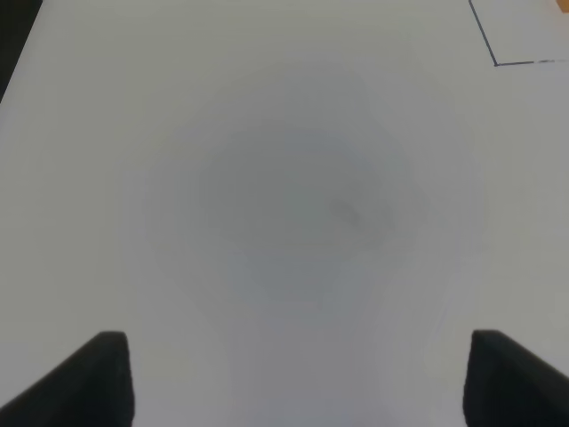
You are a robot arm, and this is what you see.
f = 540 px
the spot at (550, 327) z-depth ... 34.6 cm
the spot at (412, 361) depth ... 33.6 cm
the spot at (507, 81) z-depth ... 48.6 cm
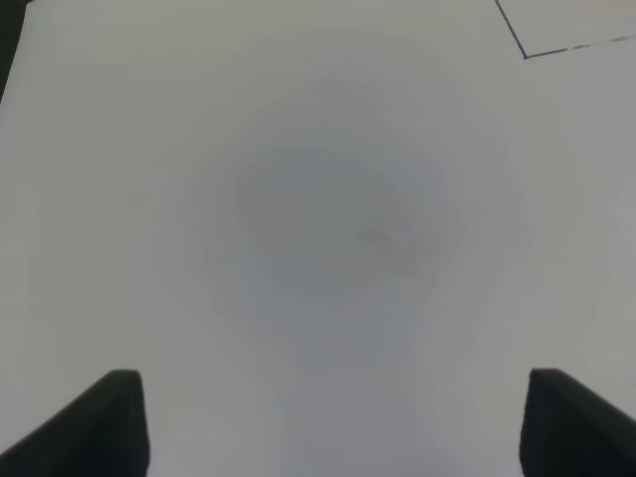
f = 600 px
the spot at (144, 76) z-depth ... 53.9 cm
the spot at (565, 399) depth ... 10.9 cm
the spot at (617, 44) z-depth ... 50.0 cm
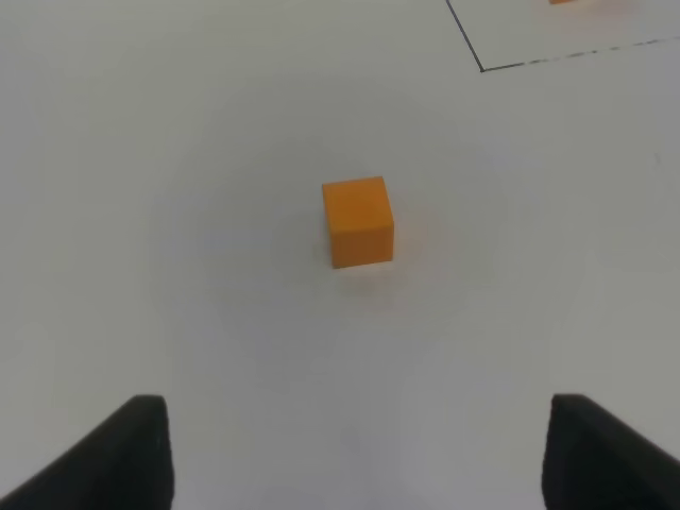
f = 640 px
the spot at (625, 351) z-depth ... 36.2 cm
the spot at (45, 220) depth ... 42.8 cm
the spot at (285, 371) z-depth ... 35.9 cm
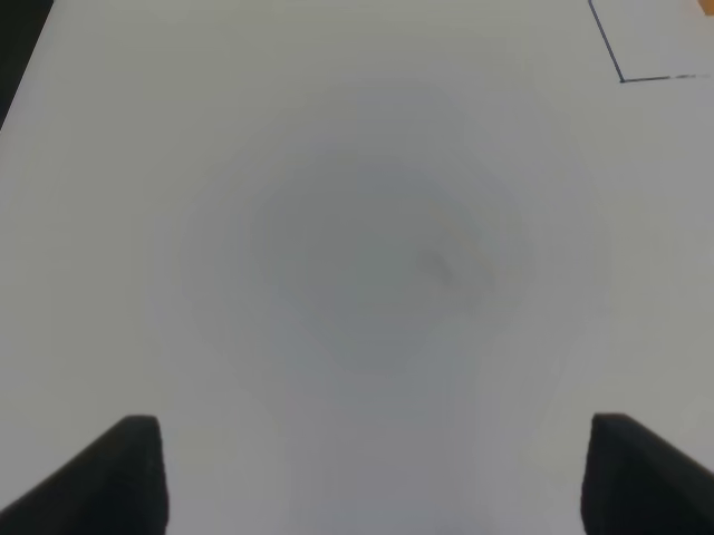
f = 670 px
the spot at (422, 370) z-depth ... 36.4 cm
the spot at (623, 260) depth ... 40.4 cm
the spot at (432, 158) z-depth ... 45.9 cm
